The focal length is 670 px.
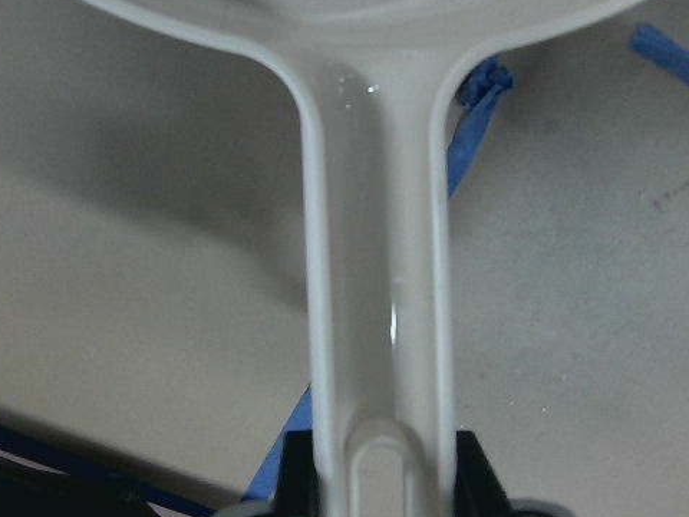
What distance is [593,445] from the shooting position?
0.906 feet

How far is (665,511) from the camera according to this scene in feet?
0.952

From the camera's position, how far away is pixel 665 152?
23.4 cm

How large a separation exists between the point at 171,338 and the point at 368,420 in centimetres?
12.5

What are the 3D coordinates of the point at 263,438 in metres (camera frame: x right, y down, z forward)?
(-0.032, 0.071, 0.266)

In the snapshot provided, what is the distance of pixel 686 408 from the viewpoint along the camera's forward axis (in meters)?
0.272

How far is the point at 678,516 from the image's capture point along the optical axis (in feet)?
0.956

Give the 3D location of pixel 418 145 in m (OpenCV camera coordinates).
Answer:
(0.016, -0.025, 0.146)

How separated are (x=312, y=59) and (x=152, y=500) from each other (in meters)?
0.203

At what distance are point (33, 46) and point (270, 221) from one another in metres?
0.095

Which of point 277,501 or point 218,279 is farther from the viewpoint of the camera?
point 218,279

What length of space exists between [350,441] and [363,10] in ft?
0.418

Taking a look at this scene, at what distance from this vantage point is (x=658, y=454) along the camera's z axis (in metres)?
0.279

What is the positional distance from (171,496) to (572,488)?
16.5 centimetres

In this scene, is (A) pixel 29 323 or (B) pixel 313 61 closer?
(B) pixel 313 61

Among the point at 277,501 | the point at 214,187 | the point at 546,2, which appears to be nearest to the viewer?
the point at 277,501

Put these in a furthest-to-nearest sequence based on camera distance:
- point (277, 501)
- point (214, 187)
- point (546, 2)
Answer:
1. point (214, 187)
2. point (546, 2)
3. point (277, 501)

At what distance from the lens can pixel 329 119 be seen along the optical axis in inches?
5.73

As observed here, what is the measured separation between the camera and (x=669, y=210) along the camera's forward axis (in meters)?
0.242

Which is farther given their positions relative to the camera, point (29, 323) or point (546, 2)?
point (29, 323)

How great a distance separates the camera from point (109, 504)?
254mm

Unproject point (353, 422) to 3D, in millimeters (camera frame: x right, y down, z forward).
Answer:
(2, 35, 144)
